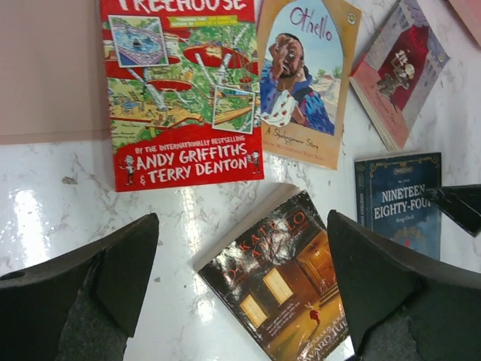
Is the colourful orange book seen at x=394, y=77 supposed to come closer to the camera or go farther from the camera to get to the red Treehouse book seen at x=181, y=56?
closer

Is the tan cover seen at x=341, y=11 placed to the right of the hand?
yes

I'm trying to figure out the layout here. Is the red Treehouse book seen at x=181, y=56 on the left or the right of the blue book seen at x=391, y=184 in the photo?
left

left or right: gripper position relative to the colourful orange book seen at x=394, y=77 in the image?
left

